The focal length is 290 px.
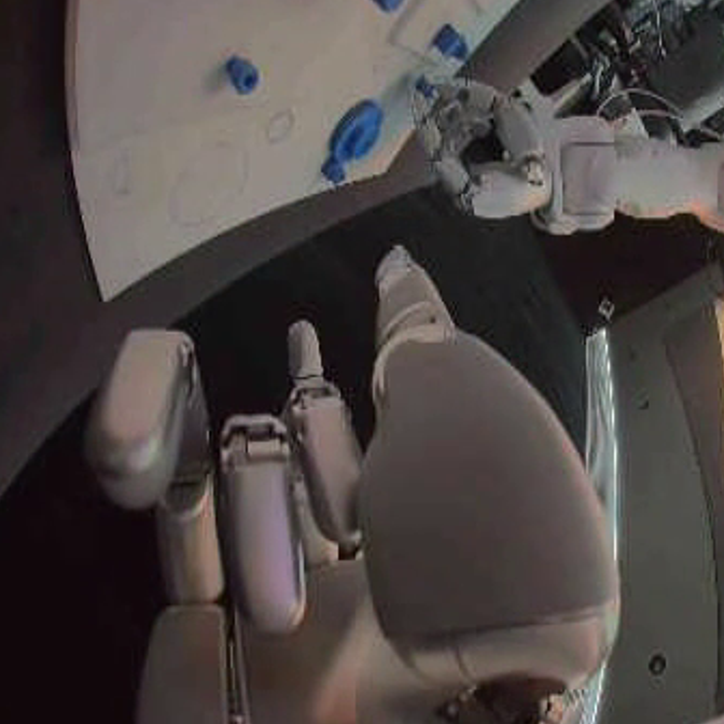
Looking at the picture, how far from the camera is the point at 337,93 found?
0.656 feet

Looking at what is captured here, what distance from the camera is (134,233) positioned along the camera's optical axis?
14.8 cm

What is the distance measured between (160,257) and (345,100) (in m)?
0.18

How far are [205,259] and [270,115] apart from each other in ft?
0.48

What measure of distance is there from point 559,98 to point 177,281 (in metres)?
1.82

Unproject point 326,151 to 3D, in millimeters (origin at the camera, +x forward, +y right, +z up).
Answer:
(262, -37, 168)

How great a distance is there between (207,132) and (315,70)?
81 millimetres

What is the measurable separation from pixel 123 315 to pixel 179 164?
0.13 m

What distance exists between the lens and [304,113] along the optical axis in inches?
7.62

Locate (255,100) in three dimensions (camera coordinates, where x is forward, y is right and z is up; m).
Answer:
(0.149, -0.068, 0.131)

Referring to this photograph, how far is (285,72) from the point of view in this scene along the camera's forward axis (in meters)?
0.15

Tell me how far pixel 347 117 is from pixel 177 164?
158 millimetres

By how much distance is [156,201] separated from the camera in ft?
0.48

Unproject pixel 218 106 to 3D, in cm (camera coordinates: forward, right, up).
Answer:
(13.2, -8.3, 11.7)

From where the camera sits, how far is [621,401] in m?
1.88

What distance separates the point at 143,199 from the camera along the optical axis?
0.14m

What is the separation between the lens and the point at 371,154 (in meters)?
0.34

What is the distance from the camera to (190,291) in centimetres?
27.4
